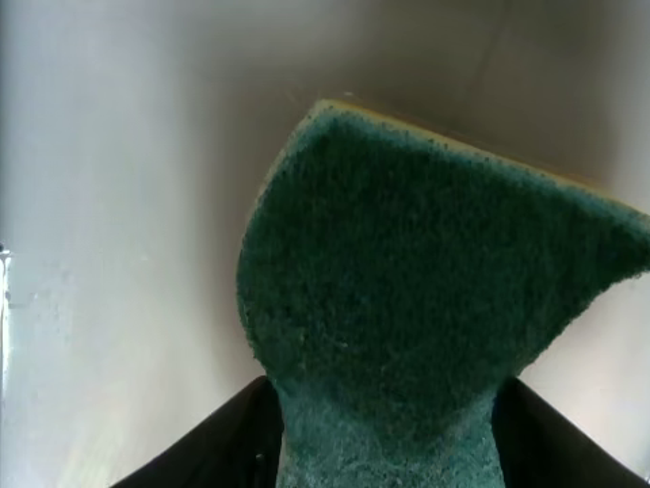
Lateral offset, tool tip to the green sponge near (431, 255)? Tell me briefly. Around 8 millimeters right.
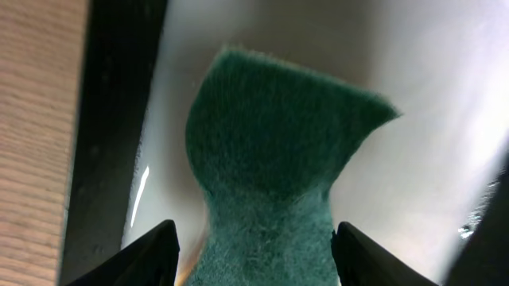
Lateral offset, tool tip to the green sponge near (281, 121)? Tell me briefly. Around 10 millimeters right.
